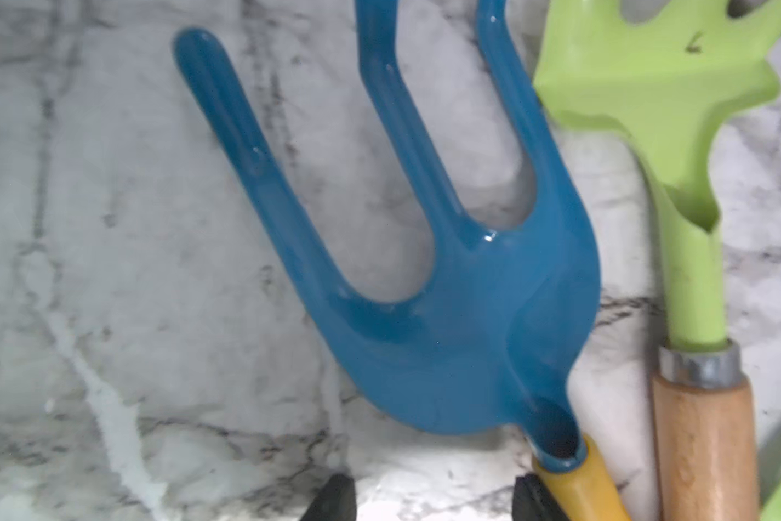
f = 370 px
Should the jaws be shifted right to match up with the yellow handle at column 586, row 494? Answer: Yes.
